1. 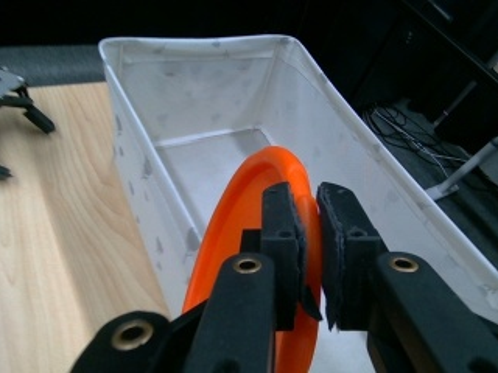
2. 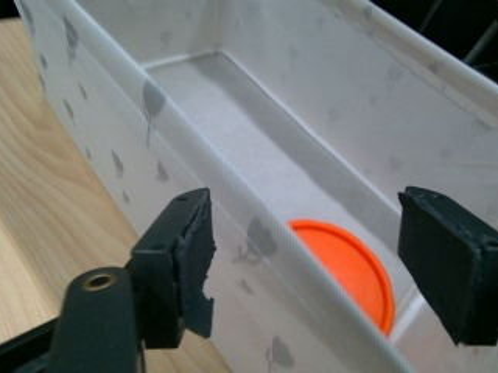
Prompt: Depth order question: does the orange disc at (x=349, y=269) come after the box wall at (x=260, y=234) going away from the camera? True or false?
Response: true

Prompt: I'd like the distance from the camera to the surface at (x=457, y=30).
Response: 150.4 cm

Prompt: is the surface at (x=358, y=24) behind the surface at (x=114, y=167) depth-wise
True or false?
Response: true

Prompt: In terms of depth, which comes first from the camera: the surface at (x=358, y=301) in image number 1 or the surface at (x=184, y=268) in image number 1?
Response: the surface at (x=358, y=301) in image number 1

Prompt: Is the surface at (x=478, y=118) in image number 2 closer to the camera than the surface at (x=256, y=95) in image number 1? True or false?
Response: true

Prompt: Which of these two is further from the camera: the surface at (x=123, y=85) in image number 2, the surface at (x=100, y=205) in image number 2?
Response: the surface at (x=100, y=205) in image number 2

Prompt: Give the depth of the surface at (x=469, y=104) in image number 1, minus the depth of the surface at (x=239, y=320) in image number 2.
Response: 142.4 cm

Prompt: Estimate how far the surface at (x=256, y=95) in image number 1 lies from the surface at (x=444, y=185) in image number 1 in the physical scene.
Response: 140.9 cm

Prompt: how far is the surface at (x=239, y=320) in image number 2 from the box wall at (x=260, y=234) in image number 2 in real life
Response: 9.2 cm

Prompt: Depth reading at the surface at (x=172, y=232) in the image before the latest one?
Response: 30.6 cm

